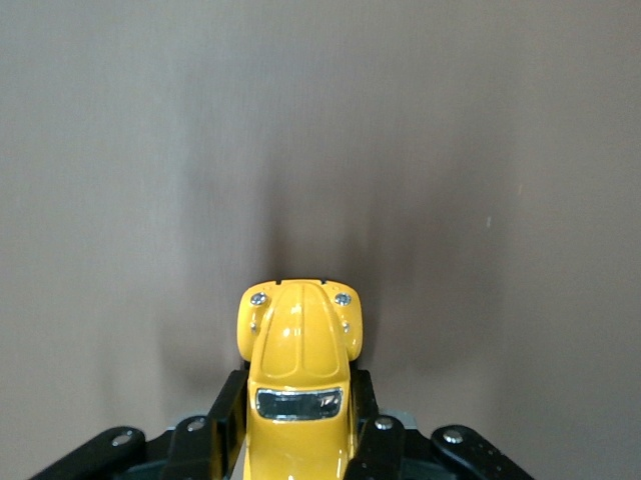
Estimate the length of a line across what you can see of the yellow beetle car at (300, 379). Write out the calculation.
Physical size: about 3.5 cm
Edge pixels: (248, 379), (350, 379)
Apparent size = 350 - 248 = 102 px
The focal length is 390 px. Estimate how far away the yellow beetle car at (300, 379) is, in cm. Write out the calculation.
Depth = focal length * physical size / apparent size = 390 * 3.5 / 102 = 13.4 cm
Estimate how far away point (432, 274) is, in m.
0.161
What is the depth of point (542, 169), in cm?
15.9
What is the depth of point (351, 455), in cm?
13.4
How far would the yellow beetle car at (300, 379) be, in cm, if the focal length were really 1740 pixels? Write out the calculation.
Depth = focal length * physical size / apparent size = 1740 * 3.5 / 102 = 59.7 cm
